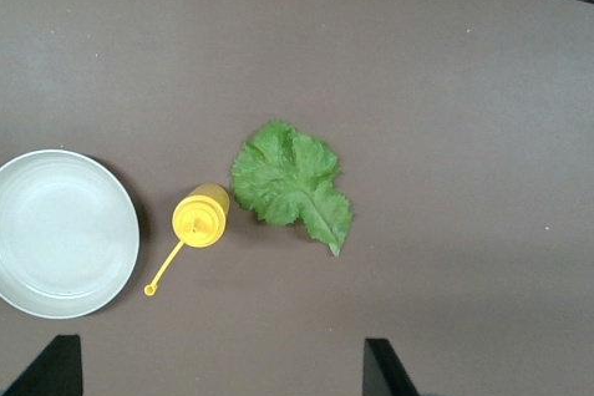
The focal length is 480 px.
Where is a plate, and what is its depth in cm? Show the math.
Pixel: (54, 224)
Edges: (55, 150), (55, 318)
Apparent size = 318 − 150 = 168 px
True size ≈ 19.8 cm
Depth = focal length × true size / apparent size = 480 × 19.8 / 168 = 56.6 cm
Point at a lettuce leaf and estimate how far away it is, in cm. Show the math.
Pixel: (284, 172)
Edges: (239, 154), (350, 207)
Apparent size = √((350 − 239)² + (207 − 154)²) = 123 px
True size ≈ 14.3 cm
Depth = focal length × true size / apparent size = 480 × 14.3 / 123 = 55.8 cm
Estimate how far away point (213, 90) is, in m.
0.564
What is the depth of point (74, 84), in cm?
56.6
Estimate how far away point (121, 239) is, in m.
0.567
